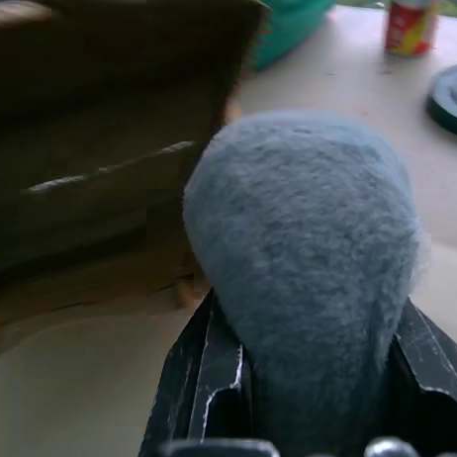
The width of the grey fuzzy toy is 33 millimetres.
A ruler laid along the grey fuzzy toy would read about 58 millimetres.
